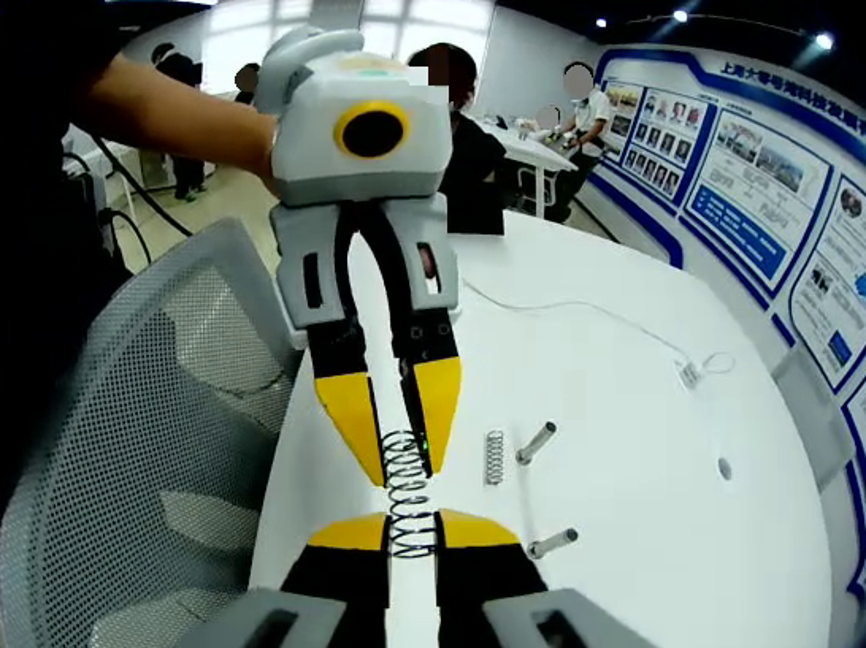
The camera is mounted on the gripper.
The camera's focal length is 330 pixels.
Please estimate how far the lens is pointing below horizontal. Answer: about 40 degrees
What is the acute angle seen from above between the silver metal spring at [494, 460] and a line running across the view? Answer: about 86 degrees
